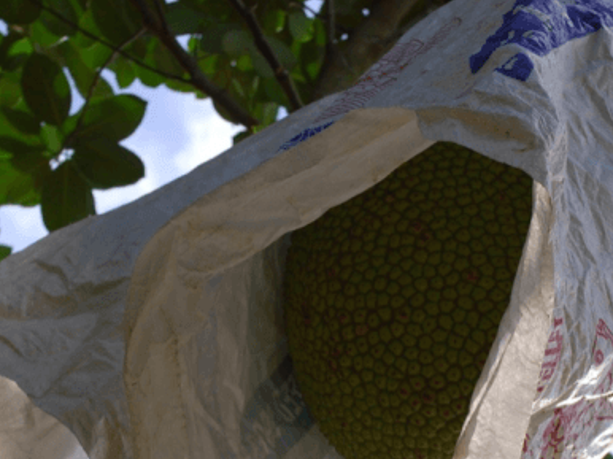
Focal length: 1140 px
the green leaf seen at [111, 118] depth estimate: 46.4 in
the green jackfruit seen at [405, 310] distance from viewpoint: 32.5 in
